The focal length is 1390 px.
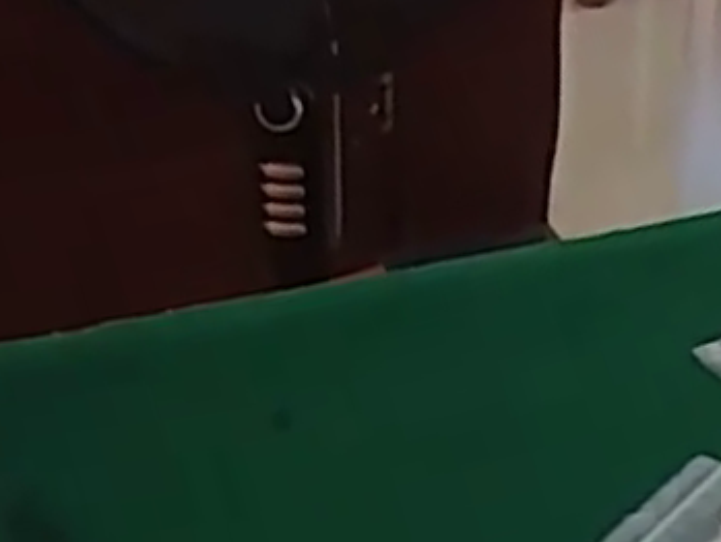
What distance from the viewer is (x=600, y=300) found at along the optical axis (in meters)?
0.67

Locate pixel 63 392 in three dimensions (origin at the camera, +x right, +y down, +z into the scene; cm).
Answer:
(-13.8, 5.6, 63.9)

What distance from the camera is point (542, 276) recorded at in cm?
69.0

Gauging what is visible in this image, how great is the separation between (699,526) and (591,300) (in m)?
0.16

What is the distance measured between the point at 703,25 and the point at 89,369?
2.313 ft

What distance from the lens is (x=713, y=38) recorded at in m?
1.19

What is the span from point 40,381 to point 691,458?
0.29 meters

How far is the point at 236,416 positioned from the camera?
61.5 centimetres

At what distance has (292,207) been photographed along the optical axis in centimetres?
115.0

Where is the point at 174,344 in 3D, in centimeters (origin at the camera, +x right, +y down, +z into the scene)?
(-8.9, 3.5, 66.6)

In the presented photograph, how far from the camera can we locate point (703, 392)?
0.61 m

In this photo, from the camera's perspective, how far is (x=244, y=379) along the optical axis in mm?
638

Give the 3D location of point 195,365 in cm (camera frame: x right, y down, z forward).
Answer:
(-7.8, 4.4, 65.0)

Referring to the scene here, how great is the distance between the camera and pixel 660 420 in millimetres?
599

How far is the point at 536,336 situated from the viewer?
2.133ft
